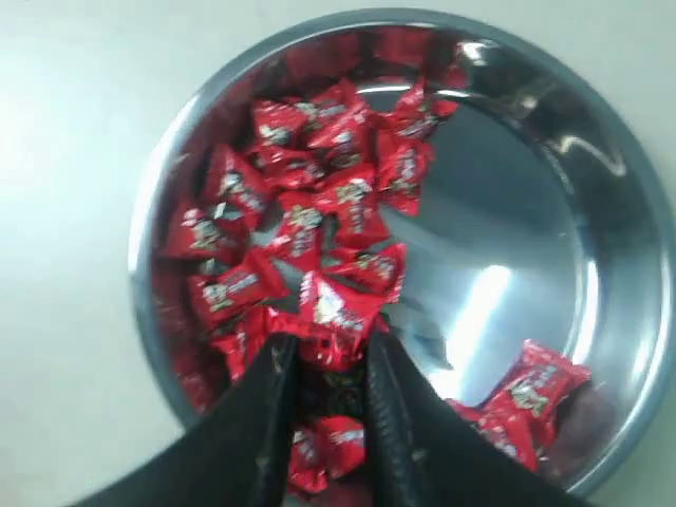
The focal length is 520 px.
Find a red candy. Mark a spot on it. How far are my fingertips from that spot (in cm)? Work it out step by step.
Where the fingertips would meet: pixel (334, 372), depth ≈ 12.0 cm
Red candy: pixel (251, 282), depth ≈ 24.4 cm
Ahead = object depth - fingertip depth = 24.4 - 12.0 = 12.4 cm
Right of the fingertips ≈ -3.9 cm
Down from the fingertips ≈ -0.9 cm
Distance = sqrt(ahead^2 + right^2 + down^2) = sqrt(12.4^2 + (-3.9)^2 + (-0.9)^2) = 13.0 cm
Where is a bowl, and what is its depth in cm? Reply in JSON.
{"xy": [541, 237], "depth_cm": 25.4}
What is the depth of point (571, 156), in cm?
24.7
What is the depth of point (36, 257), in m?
0.26
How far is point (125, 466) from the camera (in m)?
0.25
